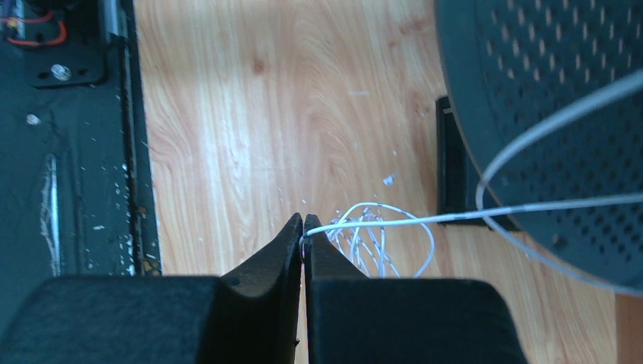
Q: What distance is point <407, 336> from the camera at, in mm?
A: 30 mm
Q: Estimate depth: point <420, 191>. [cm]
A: 33 cm
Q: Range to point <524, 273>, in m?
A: 0.32 m
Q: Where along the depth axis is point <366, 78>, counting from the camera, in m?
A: 0.34 m
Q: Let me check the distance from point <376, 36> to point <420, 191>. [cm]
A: 17 cm
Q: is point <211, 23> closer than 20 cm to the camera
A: No
